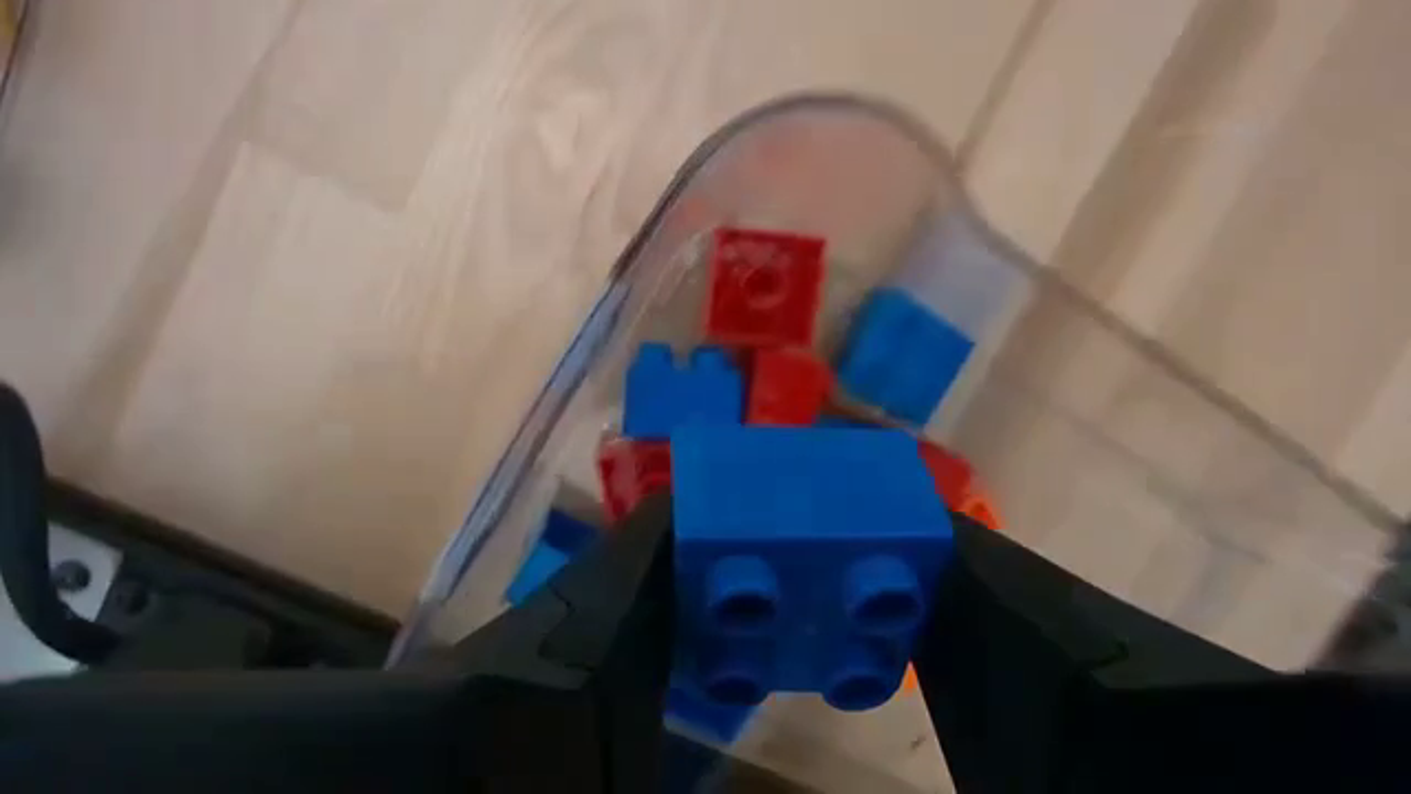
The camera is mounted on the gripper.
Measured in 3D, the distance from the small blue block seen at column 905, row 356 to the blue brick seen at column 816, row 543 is 0.147 m.
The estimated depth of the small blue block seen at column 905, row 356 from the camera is 0.215 m.
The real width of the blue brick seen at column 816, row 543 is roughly 0.030 m.
